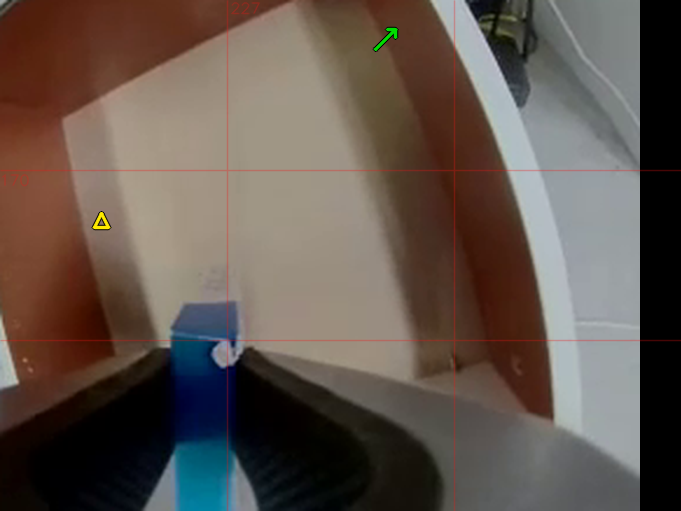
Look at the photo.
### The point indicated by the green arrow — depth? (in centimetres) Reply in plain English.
The camera is 17.3 centimetres from the point indicated by the green arrow.

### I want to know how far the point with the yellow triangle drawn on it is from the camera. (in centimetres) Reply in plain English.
The camera is 24.3 centimetres from the point with the yellow triangle drawn on it.

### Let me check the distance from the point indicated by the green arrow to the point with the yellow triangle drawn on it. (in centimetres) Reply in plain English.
25.0 centimetres

